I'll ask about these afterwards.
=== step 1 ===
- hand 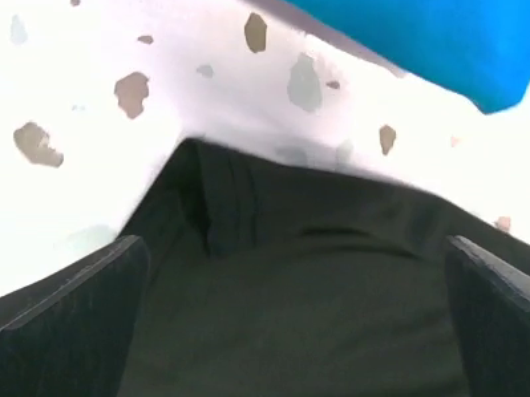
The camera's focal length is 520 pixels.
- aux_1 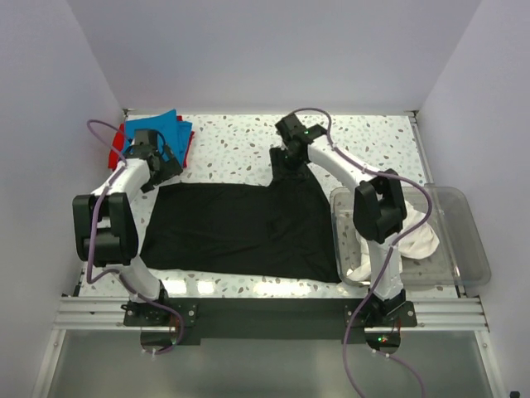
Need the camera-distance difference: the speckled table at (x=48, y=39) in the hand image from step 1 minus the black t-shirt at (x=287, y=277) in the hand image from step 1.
roughly -3.5 centimetres
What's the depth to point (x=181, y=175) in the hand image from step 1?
roughly 20.4 centimetres
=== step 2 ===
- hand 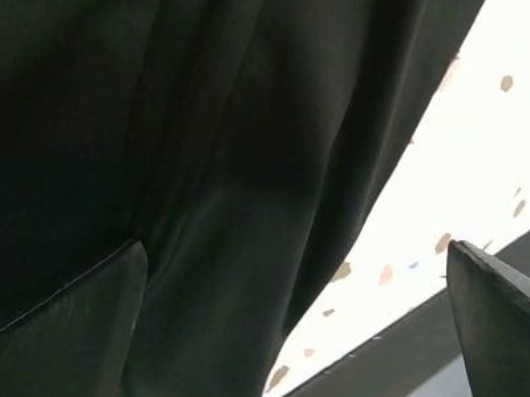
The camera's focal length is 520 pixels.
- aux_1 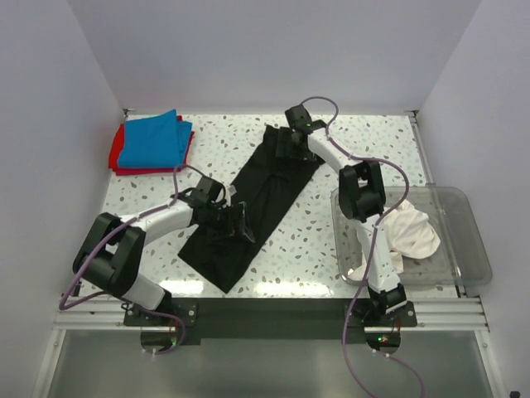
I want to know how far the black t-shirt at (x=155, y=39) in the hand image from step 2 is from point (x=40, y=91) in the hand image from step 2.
roughly 2.6 centimetres
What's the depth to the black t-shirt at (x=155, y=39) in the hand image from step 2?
roughly 11.7 centimetres
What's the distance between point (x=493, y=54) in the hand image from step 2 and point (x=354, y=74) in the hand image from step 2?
roughly 8.1 centimetres
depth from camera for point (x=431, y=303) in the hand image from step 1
roughly 22.8 centimetres
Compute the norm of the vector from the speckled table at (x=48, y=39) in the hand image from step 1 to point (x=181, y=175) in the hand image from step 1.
roughly 6.7 centimetres
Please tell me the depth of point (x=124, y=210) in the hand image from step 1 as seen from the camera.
roughly 20.7 centimetres
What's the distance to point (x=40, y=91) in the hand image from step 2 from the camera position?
roughly 10.9 centimetres
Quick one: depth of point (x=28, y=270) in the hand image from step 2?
roughly 13.1 centimetres
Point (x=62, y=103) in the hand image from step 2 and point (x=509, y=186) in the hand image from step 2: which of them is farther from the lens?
point (x=509, y=186) in the hand image from step 2
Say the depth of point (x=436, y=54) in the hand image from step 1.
roughly 13.2 centimetres
